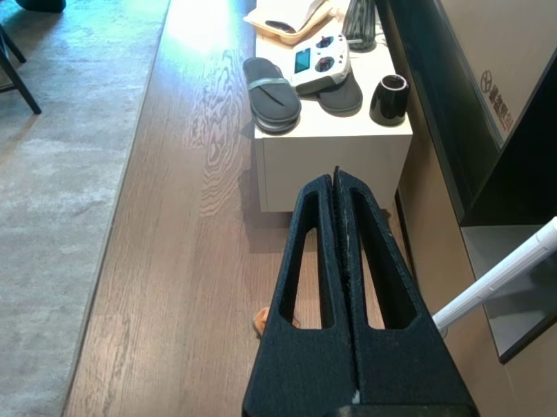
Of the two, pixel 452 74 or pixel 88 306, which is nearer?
pixel 452 74

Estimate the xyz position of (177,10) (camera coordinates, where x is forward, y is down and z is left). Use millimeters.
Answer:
(2145, -959, 488)

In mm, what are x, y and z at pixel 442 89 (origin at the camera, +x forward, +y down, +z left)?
(1013, -278, -379)

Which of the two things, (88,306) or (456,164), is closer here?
(456,164)

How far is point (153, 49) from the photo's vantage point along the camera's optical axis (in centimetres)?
194.8

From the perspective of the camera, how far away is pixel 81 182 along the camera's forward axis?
1.50 m

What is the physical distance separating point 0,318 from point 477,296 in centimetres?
118.9

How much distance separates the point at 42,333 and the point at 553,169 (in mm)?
1261

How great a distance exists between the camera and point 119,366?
1.13m

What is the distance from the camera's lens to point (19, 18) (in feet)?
6.91

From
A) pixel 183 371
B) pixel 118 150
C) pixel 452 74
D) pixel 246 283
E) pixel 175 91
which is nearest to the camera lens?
pixel 452 74

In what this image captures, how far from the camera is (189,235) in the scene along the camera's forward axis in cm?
136.7

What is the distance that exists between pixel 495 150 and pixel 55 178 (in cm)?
134.5

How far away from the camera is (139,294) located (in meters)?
1.25

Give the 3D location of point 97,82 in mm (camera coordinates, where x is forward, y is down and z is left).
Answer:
(1816, -514, 734)

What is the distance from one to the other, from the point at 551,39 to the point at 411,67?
1.723ft

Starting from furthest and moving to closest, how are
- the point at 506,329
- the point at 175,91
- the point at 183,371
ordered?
the point at 175,91 → the point at 183,371 → the point at 506,329

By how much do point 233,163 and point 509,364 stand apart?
1.05 m

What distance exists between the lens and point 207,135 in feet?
5.35

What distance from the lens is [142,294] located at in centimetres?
125.2

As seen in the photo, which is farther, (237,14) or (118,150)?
(237,14)

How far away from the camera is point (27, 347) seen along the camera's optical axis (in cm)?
116.1

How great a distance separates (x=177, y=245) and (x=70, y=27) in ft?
4.42
